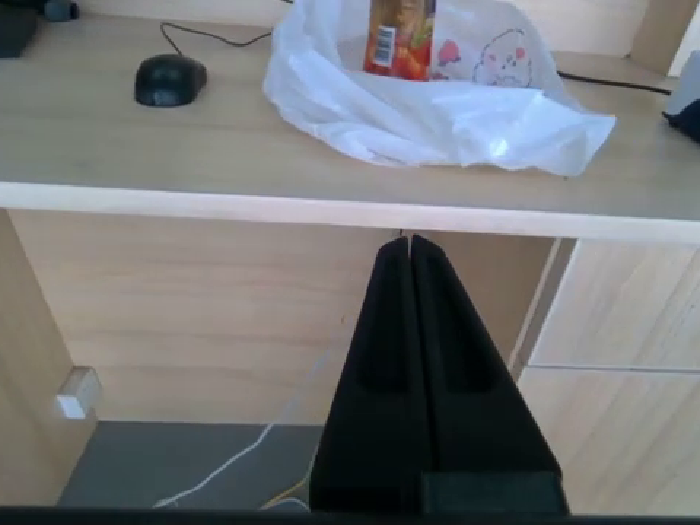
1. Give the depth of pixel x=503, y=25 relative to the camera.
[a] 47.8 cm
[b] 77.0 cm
[a] 47.8 cm
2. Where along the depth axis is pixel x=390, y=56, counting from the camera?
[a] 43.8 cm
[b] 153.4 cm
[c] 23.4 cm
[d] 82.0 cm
[a] 43.8 cm
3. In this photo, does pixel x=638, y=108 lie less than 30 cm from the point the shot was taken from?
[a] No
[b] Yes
[a] No
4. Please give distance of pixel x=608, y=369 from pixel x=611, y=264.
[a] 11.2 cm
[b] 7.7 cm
[a] 11.2 cm
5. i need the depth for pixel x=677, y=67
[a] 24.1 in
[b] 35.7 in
[a] 24.1 in
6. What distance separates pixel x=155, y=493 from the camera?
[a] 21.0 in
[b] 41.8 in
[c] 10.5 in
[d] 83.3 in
[b] 41.8 in
